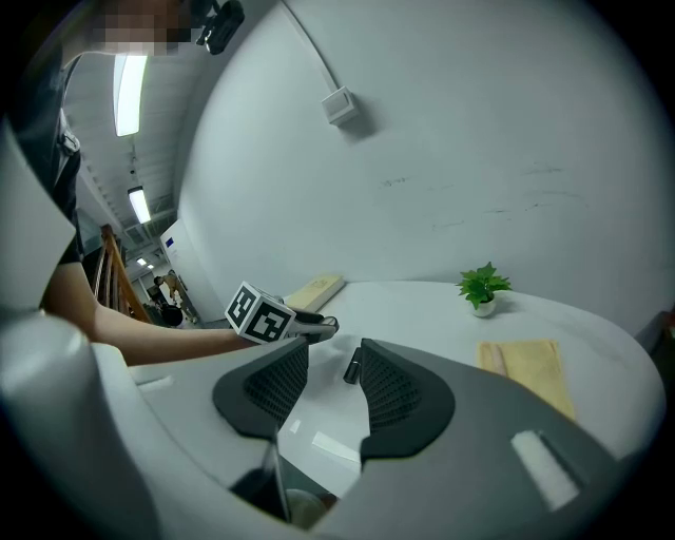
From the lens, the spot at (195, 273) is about 239cm away.
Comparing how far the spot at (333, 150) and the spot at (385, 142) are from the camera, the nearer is the spot at (385, 142).
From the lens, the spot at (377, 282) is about 58cm away.
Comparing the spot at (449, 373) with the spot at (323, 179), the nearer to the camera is the spot at (449, 373).
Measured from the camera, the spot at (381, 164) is 40cm away.
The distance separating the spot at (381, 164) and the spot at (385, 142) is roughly 6cm.
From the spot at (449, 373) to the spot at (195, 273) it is 358cm.
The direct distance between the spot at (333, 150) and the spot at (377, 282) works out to 48cm.
